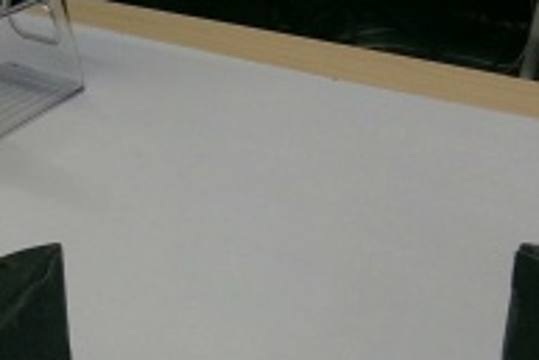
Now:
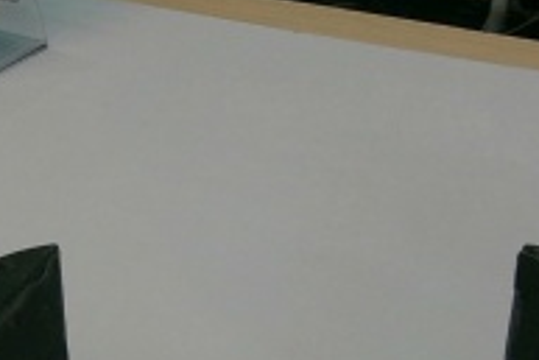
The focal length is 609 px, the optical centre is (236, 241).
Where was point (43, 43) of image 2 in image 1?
[81, 86]
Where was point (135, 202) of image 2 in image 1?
[169, 261]
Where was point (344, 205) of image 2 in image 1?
[383, 272]
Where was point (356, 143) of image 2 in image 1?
[395, 204]
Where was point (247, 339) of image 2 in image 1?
out of view
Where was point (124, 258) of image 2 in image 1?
[157, 323]
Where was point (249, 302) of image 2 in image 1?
out of view
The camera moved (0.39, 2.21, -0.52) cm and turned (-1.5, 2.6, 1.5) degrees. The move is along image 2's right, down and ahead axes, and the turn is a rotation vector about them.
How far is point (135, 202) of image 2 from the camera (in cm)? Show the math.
Match in image 1: (169, 261)
Lens distortion: small
With the camera's turn undone = (169, 261) rotated by (1.5, -2.6, -1.5) degrees = (141, 247)
Shift in y = 247 - 202 = 45 px
Pixels from centre = 247 - 241 = 6 px
Depth = (focal length × move down - pixels from centre × move ahead) / shift = (609 × 2.21 - 6 × (-0.52)) / 45 = (1345.89 - (-3.12)) / 45 = 1349.01 / 45 = 30.0 cm
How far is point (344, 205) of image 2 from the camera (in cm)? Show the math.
Match in image 1: (383, 272)
Lens distortion: small
With the camera's turn undone = (383, 272) rotated by (1.5, -2.6, -1.5) degrees = (354, 252)
Shift in y = 252 - 205 = 47 px
Pixels from centre = 252 - 241 = 11 px
Depth = (focal length × move down - pixels from centre × move ahead) / shift = (609 × 2.21 - 11 × (-0.52)) / 47 = (1345.89 - (-5.72)) / 47 = 1351.61 / 47 = 28.8 cm
